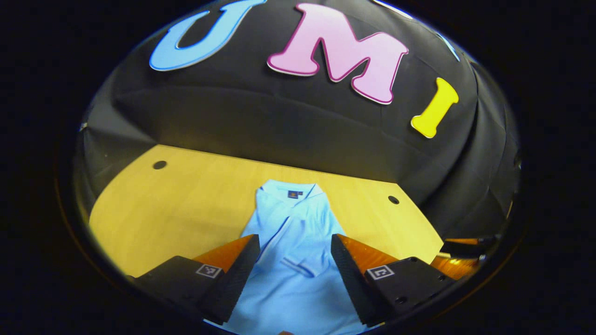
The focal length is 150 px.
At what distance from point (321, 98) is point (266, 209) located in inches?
12.80

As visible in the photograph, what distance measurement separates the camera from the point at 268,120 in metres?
0.37

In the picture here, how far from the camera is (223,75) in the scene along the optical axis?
248mm

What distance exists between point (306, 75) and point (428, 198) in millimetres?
904

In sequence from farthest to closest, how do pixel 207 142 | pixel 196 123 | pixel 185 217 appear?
1. pixel 207 142
2. pixel 196 123
3. pixel 185 217

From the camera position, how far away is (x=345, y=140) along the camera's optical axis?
428 mm

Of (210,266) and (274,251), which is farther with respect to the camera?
(274,251)

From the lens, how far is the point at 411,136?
1.410 feet

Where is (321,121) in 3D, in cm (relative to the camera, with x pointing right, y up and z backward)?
(5.5, 14.9, -37.8)

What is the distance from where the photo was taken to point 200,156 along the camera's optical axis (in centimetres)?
41.9

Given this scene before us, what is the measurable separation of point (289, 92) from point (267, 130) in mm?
134

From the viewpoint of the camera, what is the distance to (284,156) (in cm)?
47.5

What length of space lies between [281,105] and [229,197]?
27.4 centimetres

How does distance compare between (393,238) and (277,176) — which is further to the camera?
(277,176)

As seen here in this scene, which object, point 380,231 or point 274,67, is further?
point 380,231

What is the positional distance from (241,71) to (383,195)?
0.61 meters

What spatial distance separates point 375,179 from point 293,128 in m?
0.41

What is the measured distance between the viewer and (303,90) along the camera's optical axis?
1.017 feet

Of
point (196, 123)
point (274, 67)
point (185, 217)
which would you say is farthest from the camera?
point (196, 123)

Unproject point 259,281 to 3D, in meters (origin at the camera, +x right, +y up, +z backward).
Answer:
(-0.063, -0.191, -0.162)

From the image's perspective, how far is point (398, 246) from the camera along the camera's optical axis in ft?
0.89

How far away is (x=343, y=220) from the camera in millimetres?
337

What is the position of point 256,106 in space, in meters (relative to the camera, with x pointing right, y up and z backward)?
(-0.111, 0.182, -0.332)
